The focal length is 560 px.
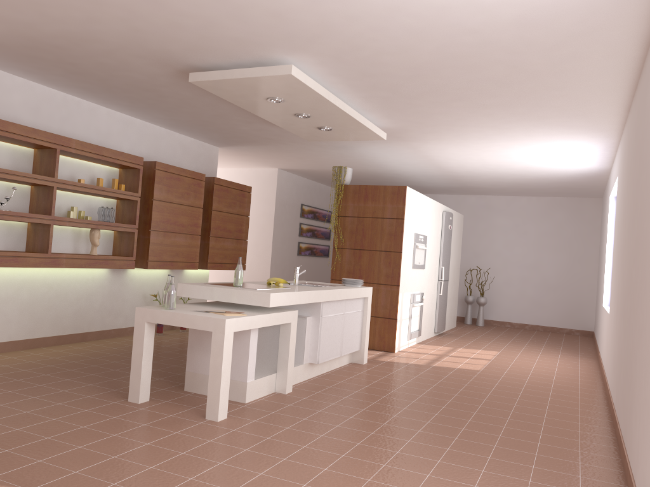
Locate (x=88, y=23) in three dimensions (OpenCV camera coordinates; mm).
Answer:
(-1549, -1445, 3689)

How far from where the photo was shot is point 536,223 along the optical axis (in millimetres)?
10550

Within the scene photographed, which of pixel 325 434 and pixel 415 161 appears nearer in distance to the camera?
pixel 325 434

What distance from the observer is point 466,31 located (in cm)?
338

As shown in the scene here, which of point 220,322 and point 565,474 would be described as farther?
point 220,322

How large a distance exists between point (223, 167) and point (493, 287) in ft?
18.2

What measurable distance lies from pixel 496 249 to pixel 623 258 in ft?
21.2

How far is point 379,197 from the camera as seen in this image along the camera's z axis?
22.5 ft

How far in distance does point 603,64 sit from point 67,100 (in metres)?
4.76

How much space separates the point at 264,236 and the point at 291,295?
5.30 meters

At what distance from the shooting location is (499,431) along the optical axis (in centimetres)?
378

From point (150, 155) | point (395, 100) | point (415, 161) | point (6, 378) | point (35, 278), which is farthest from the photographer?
point (415, 161)

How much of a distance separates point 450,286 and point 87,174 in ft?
19.6

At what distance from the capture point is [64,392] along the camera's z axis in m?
3.93

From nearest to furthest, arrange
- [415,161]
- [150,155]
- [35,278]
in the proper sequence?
[35,278], [150,155], [415,161]

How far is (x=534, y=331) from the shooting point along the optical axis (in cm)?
1027

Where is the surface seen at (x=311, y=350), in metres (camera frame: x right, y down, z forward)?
(-0.12, 0.94, 4.92)

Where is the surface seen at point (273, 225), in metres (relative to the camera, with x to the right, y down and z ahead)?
(-0.86, -0.30, 9.43)

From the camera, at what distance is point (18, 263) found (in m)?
4.77

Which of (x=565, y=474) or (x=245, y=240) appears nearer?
(x=565, y=474)

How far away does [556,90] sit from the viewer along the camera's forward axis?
4.34m

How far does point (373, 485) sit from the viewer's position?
2.72m

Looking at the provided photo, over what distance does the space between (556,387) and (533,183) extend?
450cm
